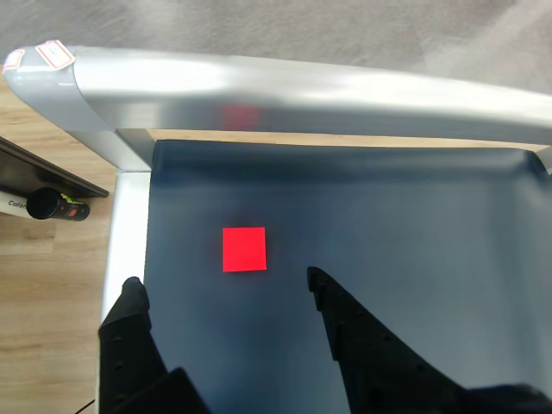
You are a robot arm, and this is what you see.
(1) what depth is the red cube at (244,248) at
Solution: 5.9 inches
(2) From where the camera stands, is the spot at pixel (429,310) or the silver metal rail at (301,91) closer?
Solution: the silver metal rail at (301,91)
(3) Estimate depth: the mat at (388,215).
Solution: 8.1 inches
(4) What distance separates the spot at pixel (38,84) from the camera?
Solution: 3.7 inches
(5) Taking 40 inches as the threshold, is the dark cylinder at (56,205) beyond it from the camera?
Solution: no
